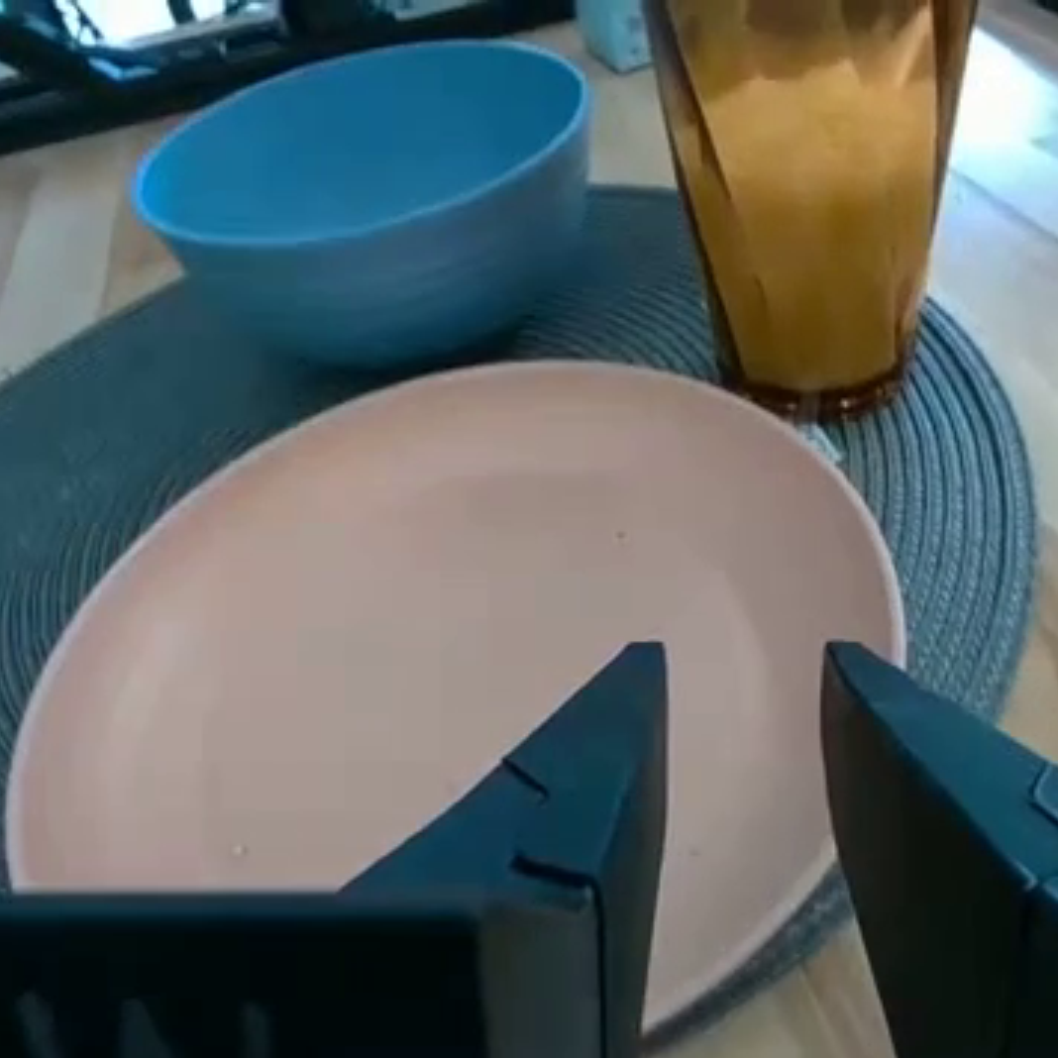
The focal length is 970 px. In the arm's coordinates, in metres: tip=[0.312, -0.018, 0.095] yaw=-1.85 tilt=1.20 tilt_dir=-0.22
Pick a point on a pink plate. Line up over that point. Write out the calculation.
Pink plate: pixel (521, 515)
Spot straight below the gripper: (813, 1044)
Gap right in the picture ≈ -0.069 m
Gap up in the picture ≈ 0.140 m
Picture right, in the arm's axes = (cos(yaw), sin(yaw)) = (cos(-1.85), sin(-1.85)) = (-0.276, -0.961)
Picture up, in the arm's axes = (-sin(yaw), cos(yaw)) = (0.961, -0.276)
Move = gap right · picture right + gap up · picture up = -0.069 · (-0.276, -0.961) + 0.140 · (0.961, -0.276) = (0.154, 0.028) m
New position = tip + move = (0.312, -0.018) + (0.154, 0.028) = (0.466, 0.010) m
Length of the move = √(0.154² + 0.028²) = 0.157 m
Lined up to begin with (within 0.02 m)? 0.157 ≥ 0.02, so no
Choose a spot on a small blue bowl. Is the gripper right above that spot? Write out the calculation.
Small blue bowl: pixel (364, 197)
Spot straight below the gripper: (813, 1044)
Gap right in the picture ≈ -0.145 m
Gap up in the picture ≈ 0.303 m
Picture right, in the arm's axes = (cos(yaw), sin(yaw)) = (cos(-1.85), sin(-1.85)) = (-0.276, -0.961)
Picture up, in the arm's axes = (-sin(yaw), cos(yaw)) = (0.961, -0.276)
Move = gap right · picture right + gap up · picture up = -0.145 · (-0.276, -0.961) + 0.303 · (0.961, -0.276) = (0.331, 0.056) m
New position = tip + move = (0.312, -0.018) + (0.331, 0.056) = (0.643, 0.038) m
Length of the move = √(0.331² + 0.056²) = 0.336 m
Lined up (within 0.02 m)? 0.336 ≥ 0.02, so no
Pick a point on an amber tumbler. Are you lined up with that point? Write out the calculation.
Amber tumbler: pixel (806, 84)
Spot straight below the gripper: (813, 1044)
Gap right in the picture ≈ 0.021 m
Gap up in the picture ≈ 0.174 m
Picture right, in the arm's axes = (cos(yaw), sin(yaw)) = (cos(-1.85), sin(-1.85)) = (-0.276, -0.961)
Picture up, in the arm's axes = (-sin(yaw), cos(yaw)) = (0.961, -0.276)
Move = gap right · picture right + gap up · picture up = 0.021 · (-0.276, -0.961) + 0.174 · (0.961, -0.276) = (0.161, -0.068) m
New position = tip + move = (0.312, -0.018) + (0.161, -0.068) = (0.473, -0.086) m
Length of the move = √(0.161² + (-0.068)²) = 0.175 m
Lined up (within 0.02 m)? 0.175 ≥ 0.02, so no
